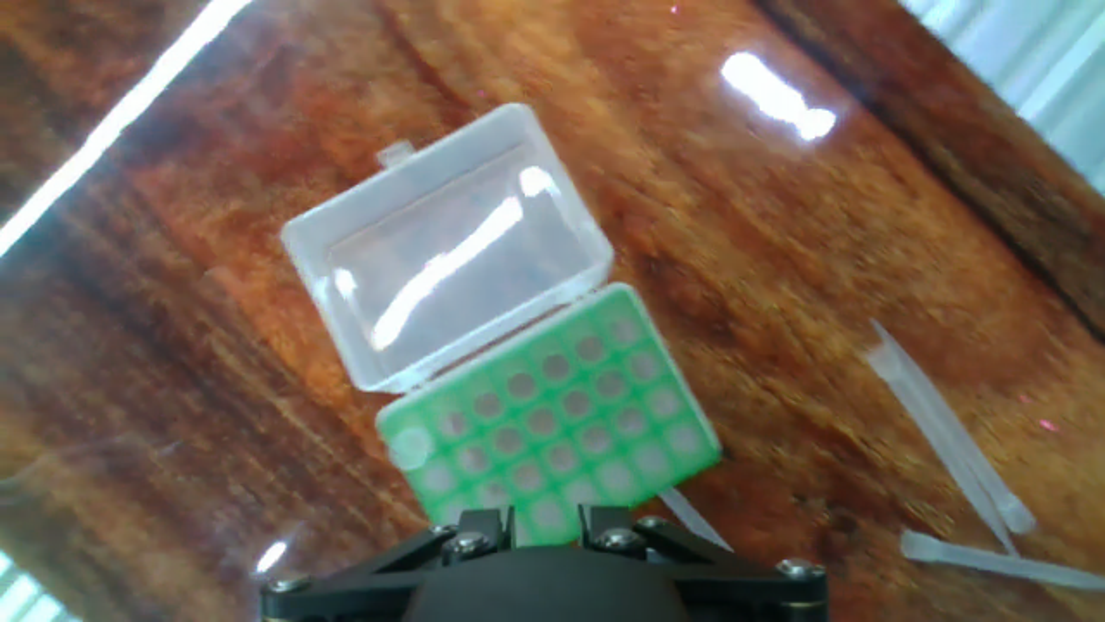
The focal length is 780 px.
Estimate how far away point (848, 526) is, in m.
0.46
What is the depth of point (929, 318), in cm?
46.2
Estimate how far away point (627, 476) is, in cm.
32.6
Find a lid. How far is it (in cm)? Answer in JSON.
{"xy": [446, 251], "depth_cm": 45.5}
